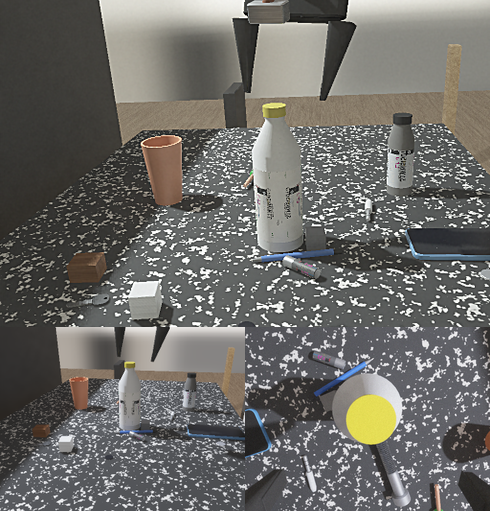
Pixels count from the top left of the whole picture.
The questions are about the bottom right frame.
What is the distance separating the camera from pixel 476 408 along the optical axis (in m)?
0.310

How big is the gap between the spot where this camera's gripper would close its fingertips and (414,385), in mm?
229

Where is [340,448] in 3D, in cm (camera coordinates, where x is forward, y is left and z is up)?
(31.2, 4.8, -5.4)

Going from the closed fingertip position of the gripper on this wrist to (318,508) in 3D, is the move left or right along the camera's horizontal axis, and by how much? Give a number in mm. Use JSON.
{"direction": "left", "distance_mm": 95}

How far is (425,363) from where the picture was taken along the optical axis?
11.58 inches

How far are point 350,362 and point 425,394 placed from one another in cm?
13.9

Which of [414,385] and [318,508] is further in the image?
[318,508]

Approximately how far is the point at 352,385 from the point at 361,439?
5.6 cm

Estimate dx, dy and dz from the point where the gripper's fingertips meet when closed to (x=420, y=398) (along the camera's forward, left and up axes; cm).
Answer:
(19.8, -9.0, 6.9)

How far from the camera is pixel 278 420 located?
299 millimetres

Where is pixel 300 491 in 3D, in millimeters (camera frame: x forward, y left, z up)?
(321, 123, -134)

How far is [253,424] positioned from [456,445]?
35.4cm

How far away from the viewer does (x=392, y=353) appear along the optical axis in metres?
0.290

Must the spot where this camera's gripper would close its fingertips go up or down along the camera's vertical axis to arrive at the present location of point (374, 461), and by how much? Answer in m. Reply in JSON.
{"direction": "down", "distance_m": 0.042}

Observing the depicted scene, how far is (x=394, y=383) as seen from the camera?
0.297m

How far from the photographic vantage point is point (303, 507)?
1.071ft

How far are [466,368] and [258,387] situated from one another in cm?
35.1

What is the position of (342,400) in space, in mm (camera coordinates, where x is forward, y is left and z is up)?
(142, 20, 15)

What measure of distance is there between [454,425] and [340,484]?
233 mm

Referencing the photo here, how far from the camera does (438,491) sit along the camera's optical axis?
0.319 m

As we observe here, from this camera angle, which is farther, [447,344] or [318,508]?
[318,508]

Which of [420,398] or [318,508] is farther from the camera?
[318,508]

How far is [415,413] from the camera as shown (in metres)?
0.307

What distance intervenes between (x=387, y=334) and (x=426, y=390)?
0.113 m

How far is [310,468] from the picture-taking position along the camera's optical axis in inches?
12.40
